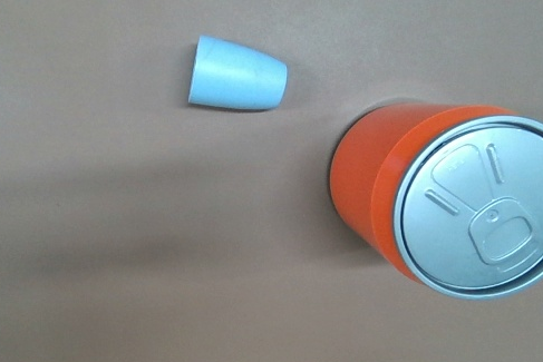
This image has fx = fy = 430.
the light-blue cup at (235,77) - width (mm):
68
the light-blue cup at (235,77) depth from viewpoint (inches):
19.0
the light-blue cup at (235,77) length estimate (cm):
10.7
